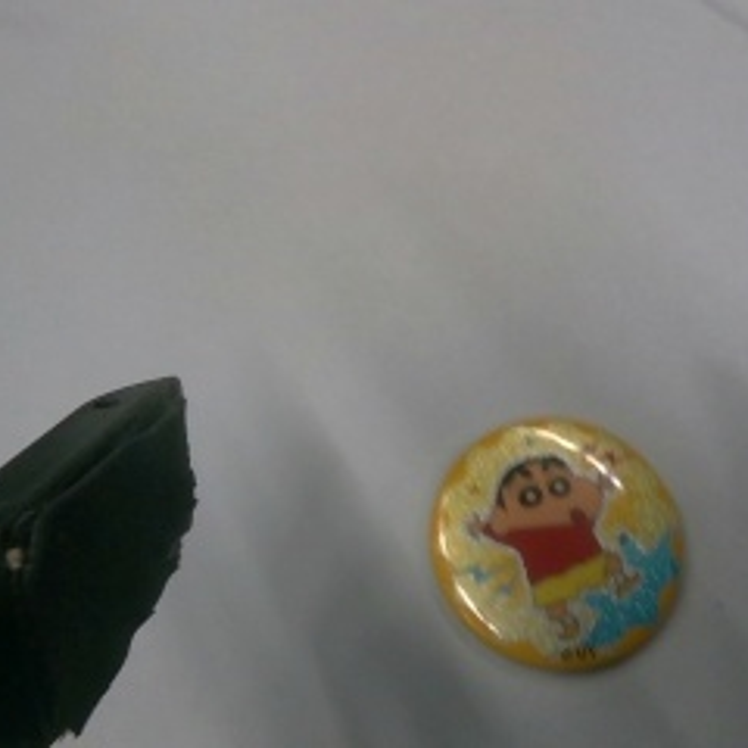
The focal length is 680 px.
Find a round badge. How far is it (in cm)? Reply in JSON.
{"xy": [556, 531], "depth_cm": 12.0}
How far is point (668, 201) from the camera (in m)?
0.157
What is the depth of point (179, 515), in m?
0.084
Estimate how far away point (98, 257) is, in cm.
16.3
